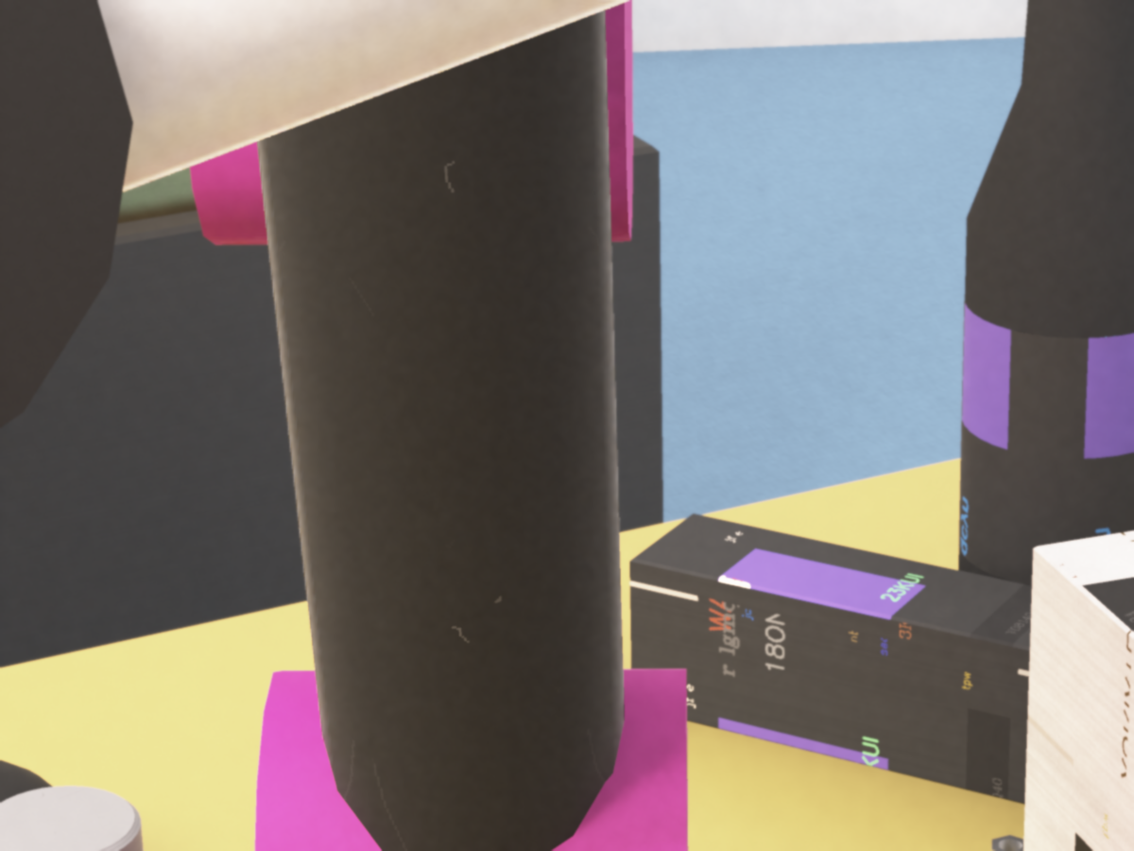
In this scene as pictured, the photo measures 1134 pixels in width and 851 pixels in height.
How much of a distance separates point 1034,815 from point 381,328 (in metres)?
0.431

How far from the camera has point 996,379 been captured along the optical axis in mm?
979

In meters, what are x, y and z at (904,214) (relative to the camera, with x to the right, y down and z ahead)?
(0.356, -0.223, 3.730)

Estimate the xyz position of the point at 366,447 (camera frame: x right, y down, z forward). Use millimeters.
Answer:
(-30, 3, 527)

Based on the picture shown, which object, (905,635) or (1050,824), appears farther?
(905,635)

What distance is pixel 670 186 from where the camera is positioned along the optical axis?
3830mm

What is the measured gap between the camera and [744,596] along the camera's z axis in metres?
0.982

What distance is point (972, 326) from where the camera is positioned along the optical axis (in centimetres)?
98.4

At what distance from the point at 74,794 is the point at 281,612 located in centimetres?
27.9

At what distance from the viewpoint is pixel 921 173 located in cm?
385.4

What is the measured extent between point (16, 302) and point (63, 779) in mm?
669

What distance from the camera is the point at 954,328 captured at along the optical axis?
3.415 metres

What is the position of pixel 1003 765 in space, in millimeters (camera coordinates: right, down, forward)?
(118, 92, 957)

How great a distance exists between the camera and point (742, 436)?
3.176 m

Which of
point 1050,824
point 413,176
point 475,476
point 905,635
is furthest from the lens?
point 905,635

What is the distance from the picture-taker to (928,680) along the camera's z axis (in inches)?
37.81

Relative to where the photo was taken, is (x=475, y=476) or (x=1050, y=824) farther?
(x=1050, y=824)

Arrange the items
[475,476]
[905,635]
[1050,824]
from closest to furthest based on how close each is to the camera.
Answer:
[475,476]
[1050,824]
[905,635]

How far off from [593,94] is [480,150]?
22 millimetres

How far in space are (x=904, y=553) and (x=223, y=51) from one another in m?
0.791

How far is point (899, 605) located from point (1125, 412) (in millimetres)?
83

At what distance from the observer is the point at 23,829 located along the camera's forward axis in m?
0.790

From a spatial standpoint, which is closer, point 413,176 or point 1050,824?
point 413,176
